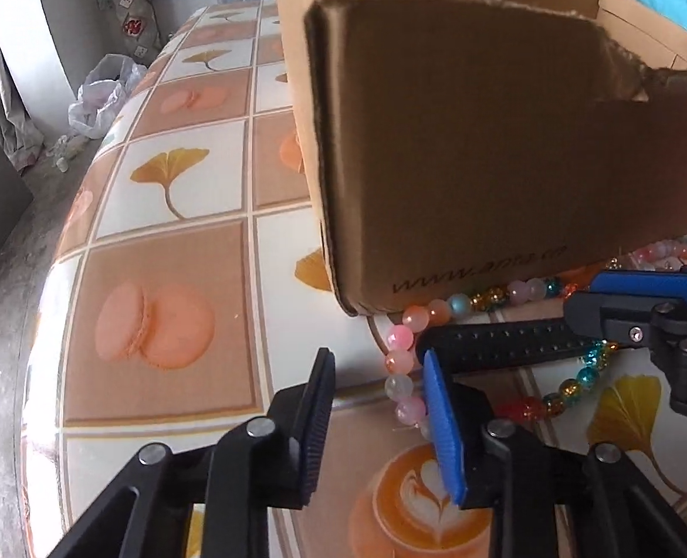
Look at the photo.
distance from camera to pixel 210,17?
The camera depth at pixel 210,17 is 41.7 cm.

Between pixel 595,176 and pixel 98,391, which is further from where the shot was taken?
In terms of distance to the camera, between pixel 98,391 and pixel 595,176 the larger belongs to pixel 98,391.

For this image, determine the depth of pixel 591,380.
The distance from the camera to pixel 591,380 is 11.3 cm.

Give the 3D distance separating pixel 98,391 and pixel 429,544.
The actual distance between pixel 98,391 and pixel 429,544 is close to 14.3 cm.

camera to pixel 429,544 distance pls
Along the camera's viewing axis, pixel 429,544 is 9.4 cm out.

